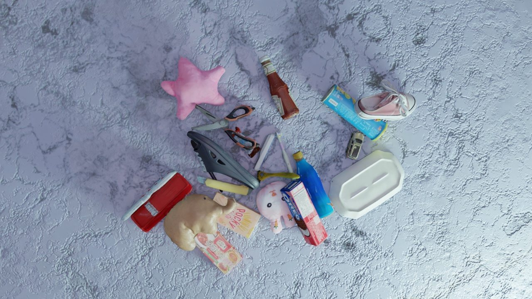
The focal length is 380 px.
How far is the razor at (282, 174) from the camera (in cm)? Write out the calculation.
Edge pixels: (257, 176), (299, 176)
Real size parallel to the image plane ≈ 13.1 cm
Apparent size = 299 - 257 = 42 px
Distance = focal length · real size / apparent size = 380 · 13.1 / 42 = 118.5 cm
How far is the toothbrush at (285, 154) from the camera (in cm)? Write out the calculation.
Edge pixels: (277, 131), (291, 173)
Real size parallel to the image plane ≈ 13.8 cm
Apparent size = √((291 - 277)² + (173 - 131)²) = 44 px
Distance = focal length · real size / apparent size = 380 · 13.8 / 44 = 119.2 cm
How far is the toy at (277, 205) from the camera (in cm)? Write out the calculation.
Edge pixels: (268, 184), (279, 232)
Real size parallel to the image plane ≈ 15.5 cm
Apparent size = √((279 - 268)² + (232 - 184)²) = 49 px
Distance = focal length · real size / apparent size = 380 · 15.5 / 49 = 120.2 cm
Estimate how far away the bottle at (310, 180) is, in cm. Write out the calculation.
Edge pixels: (296, 152), (329, 214)
Real size parallel to the image plane ≈ 22.2 cm
Apparent size = √((329 - 296)² + (214 - 152)²) = 70 px
Distance = focal length · real size / apparent size = 380 · 22.2 / 70 = 120.5 cm
